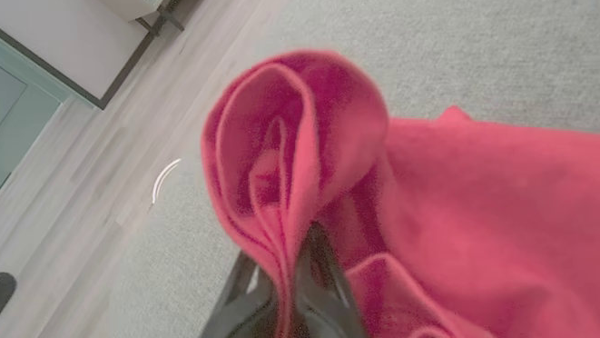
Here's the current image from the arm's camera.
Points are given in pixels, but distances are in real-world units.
Straight-line distance, the spot at (490, 2) to the spot at (29, 47): 221 centimeters.
The depth of the spot at (591, 174) is 14 centimeters.
In camera coordinates, the spot at (29, 47) has a depth of 196 centimeters.
Measured from the camera, the spot at (249, 14) is 162 centimeters away.
